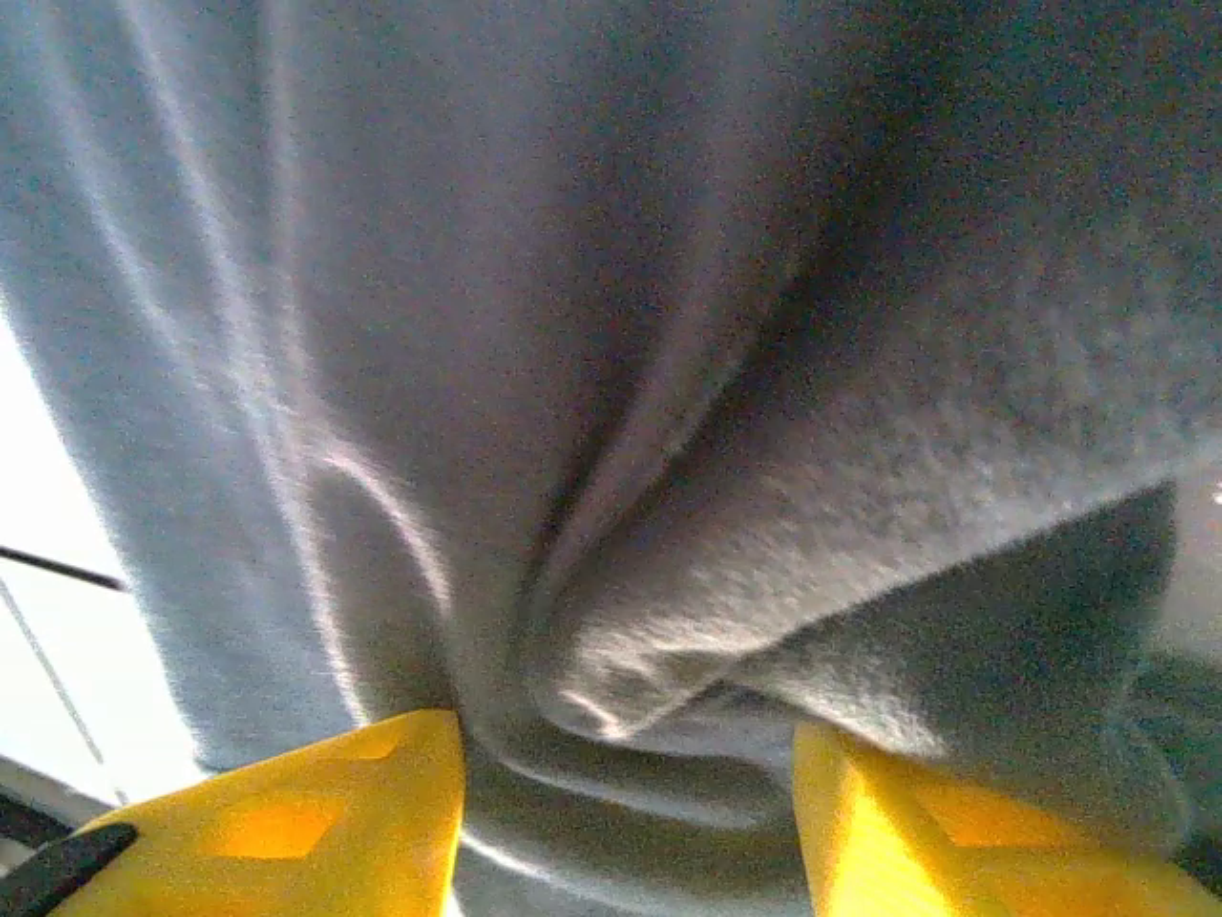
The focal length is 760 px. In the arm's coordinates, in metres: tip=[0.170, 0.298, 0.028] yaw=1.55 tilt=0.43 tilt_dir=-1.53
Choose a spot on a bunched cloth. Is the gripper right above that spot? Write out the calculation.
Bunched cloth: pixel (631, 575)
Where the gripper would land: (630, 739)
Offset right in the picture ≈ 0.000 m
Offset up in the picture ≈ 0.024 m
Picture right, in the arm's axes = (cos(yaw), sin(yaw)) = (cos(1.55), sin(1.55)) = (0.021, 1.000)
Picture up, in the arm's axes = (-sin(yaw), cos(yaw)) = (-1.000, 0.021)
Move = offset right × picture right + offset up × picture up = 0.000 × (0.021, 1.000) + 0.024 × (-1.000, 0.021) = (-0.024, 0.001) m
New position = tip + move = (0.170, 0.298) + (-0.024, 0.001) = (0.146, 0.299) m
Length of the move = √((-0.024)² + 0.001²) = 0.024 m
Lined up (within 0.02 m)? 0.024 ≥ 0.02, so no
